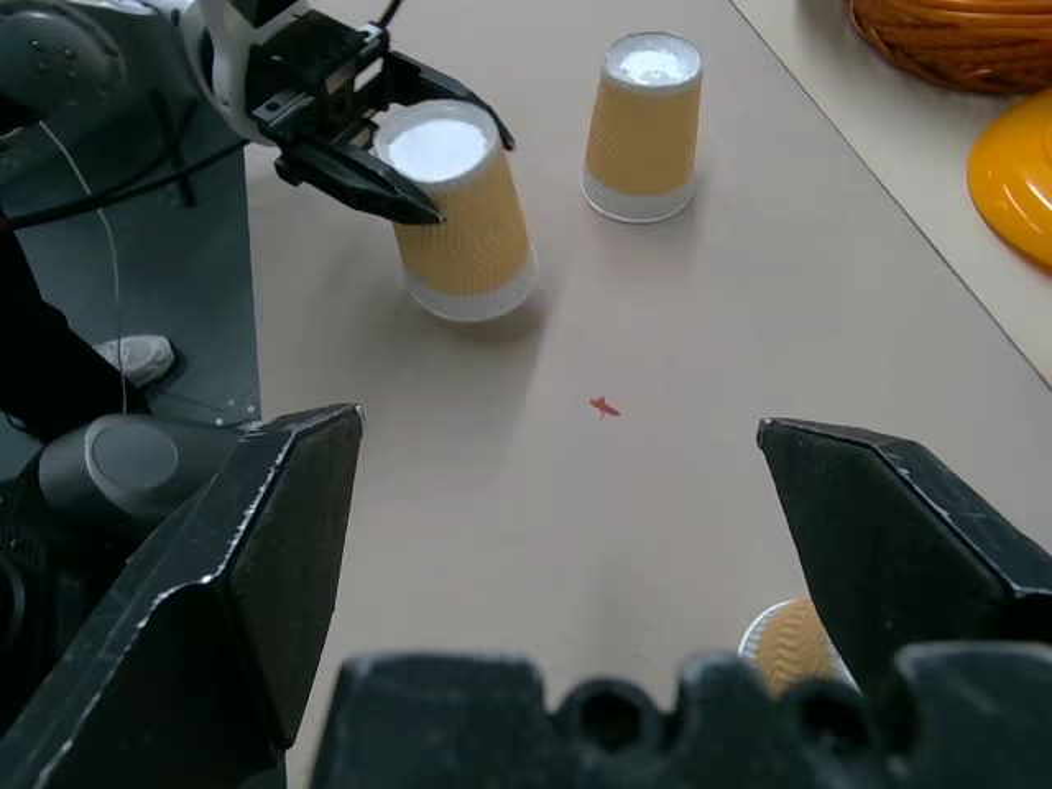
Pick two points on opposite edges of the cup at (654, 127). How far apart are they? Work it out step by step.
Actual span ≈ 5.9 cm
Edge pixels: (591, 123), (696, 131)
Span in the image = √((696 - 591)² + (131 - 123)²) = 105 px
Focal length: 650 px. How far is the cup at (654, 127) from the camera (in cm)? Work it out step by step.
Distance = focal length × actual span / span in the image = 650 × 5.9 / 105 = 36.5 cm
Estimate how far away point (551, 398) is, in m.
0.336
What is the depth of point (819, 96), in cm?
45.7
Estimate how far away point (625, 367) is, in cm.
34.4
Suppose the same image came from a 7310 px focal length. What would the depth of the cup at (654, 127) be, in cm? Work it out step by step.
Distance = focal length × actual span / span in the image = 7310 × 5.9 / 105 = 410.8 cm
